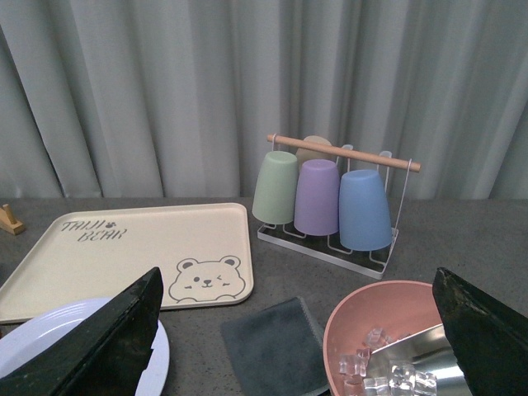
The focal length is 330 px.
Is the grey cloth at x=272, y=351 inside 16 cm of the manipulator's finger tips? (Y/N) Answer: N.
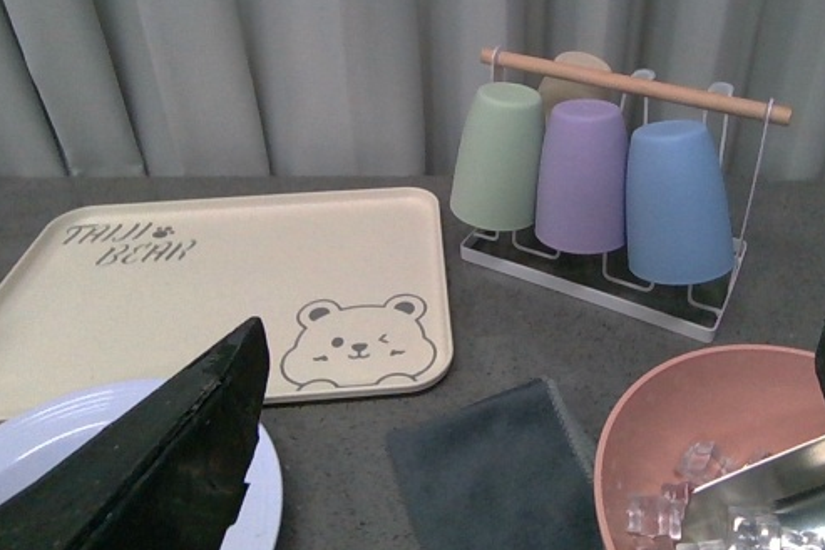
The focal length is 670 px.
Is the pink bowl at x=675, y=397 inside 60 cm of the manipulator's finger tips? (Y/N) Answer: Y.
